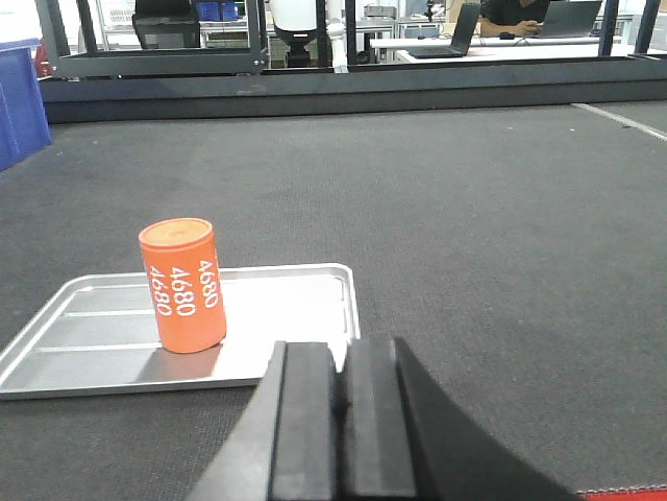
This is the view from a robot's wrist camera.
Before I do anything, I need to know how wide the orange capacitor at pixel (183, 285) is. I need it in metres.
0.043 m
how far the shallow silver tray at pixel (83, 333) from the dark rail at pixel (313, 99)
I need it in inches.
29.1 in
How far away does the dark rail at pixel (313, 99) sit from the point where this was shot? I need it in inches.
40.1 in
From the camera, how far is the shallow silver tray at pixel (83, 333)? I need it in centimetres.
37.2 cm
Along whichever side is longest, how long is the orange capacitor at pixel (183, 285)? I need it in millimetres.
90 mm
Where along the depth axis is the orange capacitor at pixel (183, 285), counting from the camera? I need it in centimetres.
32.5 cm
